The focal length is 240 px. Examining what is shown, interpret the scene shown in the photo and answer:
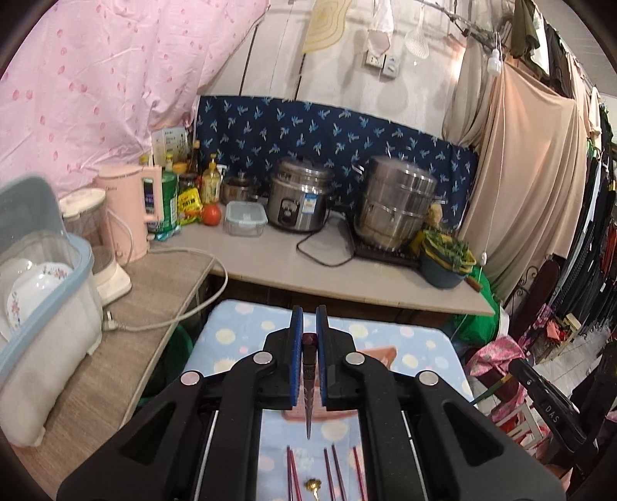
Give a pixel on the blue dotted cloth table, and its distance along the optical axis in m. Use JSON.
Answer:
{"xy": [247, 328], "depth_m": 0.533}

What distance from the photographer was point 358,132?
0.98 meters

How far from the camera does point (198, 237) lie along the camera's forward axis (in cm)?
74.9

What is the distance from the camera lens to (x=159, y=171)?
1.604ft

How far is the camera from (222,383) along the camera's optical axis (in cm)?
6.9

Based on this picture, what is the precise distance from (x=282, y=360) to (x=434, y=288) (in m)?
0.87

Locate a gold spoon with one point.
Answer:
[311, 485]

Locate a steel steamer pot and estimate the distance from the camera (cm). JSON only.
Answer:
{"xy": [397, 204], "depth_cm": 76.4}

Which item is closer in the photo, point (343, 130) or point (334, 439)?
point (334, 439)

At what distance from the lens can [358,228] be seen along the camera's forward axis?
0.91 metres

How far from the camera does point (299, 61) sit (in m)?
0.90

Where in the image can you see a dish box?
[42, 293]

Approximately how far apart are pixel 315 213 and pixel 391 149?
51.4 cm

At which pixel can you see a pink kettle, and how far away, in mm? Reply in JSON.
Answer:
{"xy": [129, 212], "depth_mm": 468}

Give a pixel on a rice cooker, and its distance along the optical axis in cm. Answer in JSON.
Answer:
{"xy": [299, 200], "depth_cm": 84.9}

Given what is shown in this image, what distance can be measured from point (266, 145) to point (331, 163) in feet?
1.05

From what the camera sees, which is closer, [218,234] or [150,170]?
[150,170]

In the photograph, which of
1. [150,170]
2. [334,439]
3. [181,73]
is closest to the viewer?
[334,439]

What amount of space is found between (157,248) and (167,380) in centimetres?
41.4

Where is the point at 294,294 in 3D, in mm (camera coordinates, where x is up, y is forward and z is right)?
(-142, 753, -46)

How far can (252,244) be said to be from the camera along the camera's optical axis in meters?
0.80

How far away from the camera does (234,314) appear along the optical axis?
1.849 feet

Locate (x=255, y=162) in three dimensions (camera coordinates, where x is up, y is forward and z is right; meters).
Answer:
(0.432, 1.091, -0.266)
